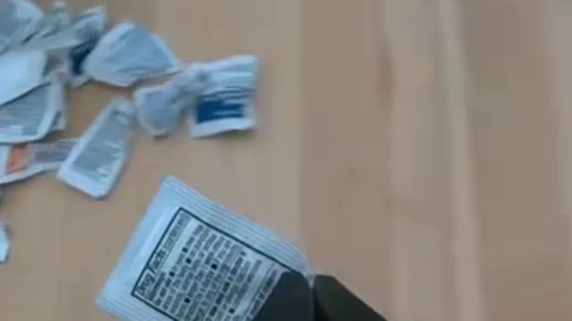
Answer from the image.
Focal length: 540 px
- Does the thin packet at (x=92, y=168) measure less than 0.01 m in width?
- No
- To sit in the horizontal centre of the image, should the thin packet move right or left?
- Right
